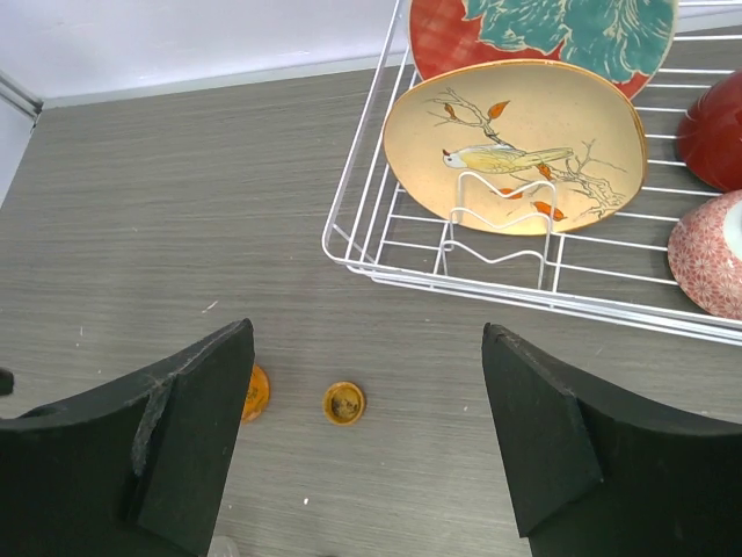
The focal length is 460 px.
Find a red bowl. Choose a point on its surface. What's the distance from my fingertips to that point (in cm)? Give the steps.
Where the fingertips would meet: pixel (364, 332), depth ≈ 14.9 cm
Red bowl: pixel (710, 130), depth ≈ 38.2 cm
Forward = object depth - fingertip depth = 38.2 - 14.9 = 23.3 cm
Right of the fingertips ≈ 29.0 cm
Down from the fingertips ≈ -14.3 cm
Total distance = sqrt(forward^2 + right^2 + down^2) = sqrt(23.3^2 + 29.0^2 + (-14.3)^2) = 39.9 cm
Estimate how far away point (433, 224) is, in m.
0.476
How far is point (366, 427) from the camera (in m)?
0.431
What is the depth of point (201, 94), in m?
0.657
